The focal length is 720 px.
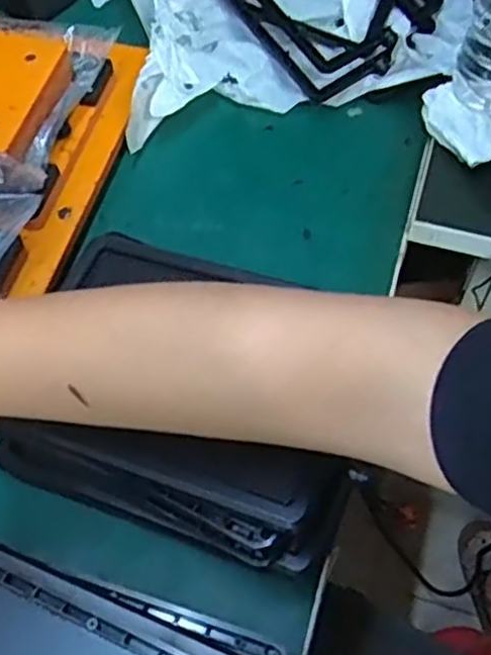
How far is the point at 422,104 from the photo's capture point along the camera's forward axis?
521 millimetres

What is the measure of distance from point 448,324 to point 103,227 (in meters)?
0.318

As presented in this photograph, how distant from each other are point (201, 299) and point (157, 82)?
322 millimetres

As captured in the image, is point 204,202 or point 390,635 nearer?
point 204,202

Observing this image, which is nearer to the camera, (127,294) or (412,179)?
(127,294)

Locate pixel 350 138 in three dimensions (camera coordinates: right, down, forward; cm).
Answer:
(7.7, -13.9, 52.9)

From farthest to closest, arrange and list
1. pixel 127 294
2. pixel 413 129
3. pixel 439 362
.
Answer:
pixel 413 129 → pixel 127 294 → pixel 439 362

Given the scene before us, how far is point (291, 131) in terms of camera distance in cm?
52.8

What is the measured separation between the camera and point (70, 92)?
0.487 m

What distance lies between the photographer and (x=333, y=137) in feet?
1.737

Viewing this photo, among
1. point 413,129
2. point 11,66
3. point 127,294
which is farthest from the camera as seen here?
point 413,129

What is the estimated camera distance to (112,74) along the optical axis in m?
0.519

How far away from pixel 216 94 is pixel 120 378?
353mm

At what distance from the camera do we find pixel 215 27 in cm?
55.9

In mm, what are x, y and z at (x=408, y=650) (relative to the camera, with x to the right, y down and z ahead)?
(121, 239, 543)

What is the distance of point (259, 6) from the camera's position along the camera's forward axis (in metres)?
0.544

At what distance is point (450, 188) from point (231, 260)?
0.508 ft

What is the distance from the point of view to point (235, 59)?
0.545 meters

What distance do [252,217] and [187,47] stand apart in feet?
0.512

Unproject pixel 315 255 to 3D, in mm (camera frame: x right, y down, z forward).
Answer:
(46, -48, 476)

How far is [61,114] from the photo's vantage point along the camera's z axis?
0.474 metres

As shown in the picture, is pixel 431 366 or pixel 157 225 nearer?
pixel 431 366

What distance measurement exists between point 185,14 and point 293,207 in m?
0.185
